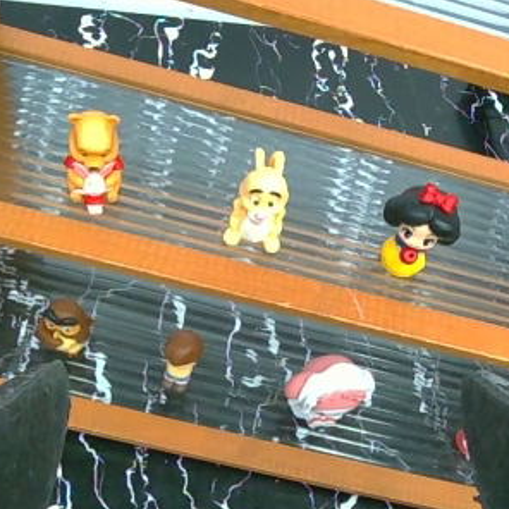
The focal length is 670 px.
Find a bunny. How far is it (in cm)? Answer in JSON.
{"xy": [258, 212], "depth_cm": 33.0}
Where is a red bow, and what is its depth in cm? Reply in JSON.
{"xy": [434, 198], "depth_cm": 32.8}
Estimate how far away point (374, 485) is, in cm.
44.0
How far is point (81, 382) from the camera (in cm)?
45.8
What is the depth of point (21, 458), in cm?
11.8
